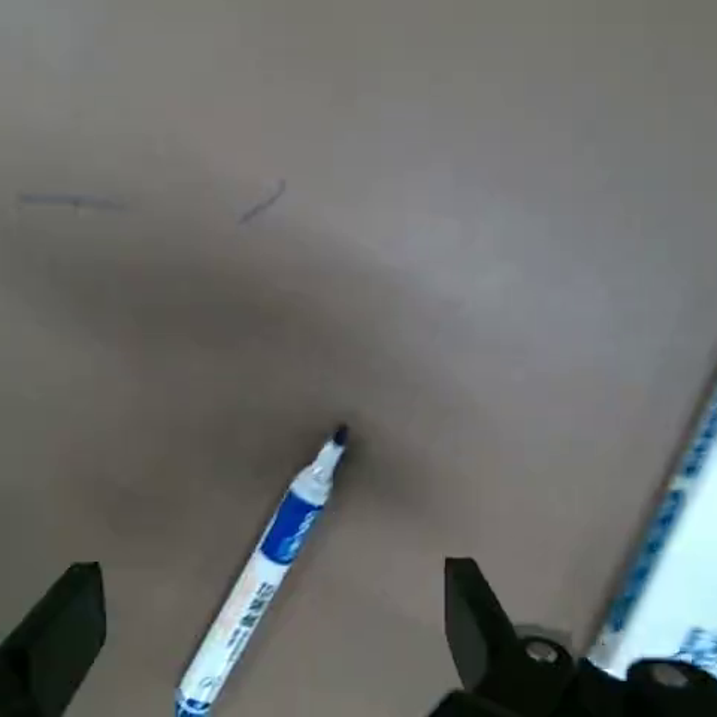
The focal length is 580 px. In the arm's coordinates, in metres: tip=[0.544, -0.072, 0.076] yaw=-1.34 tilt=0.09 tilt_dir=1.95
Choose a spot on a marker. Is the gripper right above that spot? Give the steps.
Marker: at (265, 562)
Spot straight below the gripper: (303, 483)
Offset right in the picture ~ -0.015 m
Offset up in the picture ~ -0.030 m
Picture right, in the arm's axes = (cos(yaw), sin(yaw)) = (cos(-1.34), sin(-1.34)) = (0.229, -0.973)
Picture up, in the arm's axes = (-sin(yaw), cos(yaw)) = (0.973, 0.229)
Move = offset right * picture right + offset up * picture up = -0.015 * (0.229, -0.973) + (-0.030) * (0.973, 0.229) = (-0.033, 0.008) m
Goal = tip + move = (0.544, -0.072) + (-0.033, 0.008) = (0.511, -0.064) m
Length of the move = sqrt((-0.033)**2 + 0.008**2) = 0.034 m
Lined up (within 0.02 m)? 0.034 >= 0.02, so no
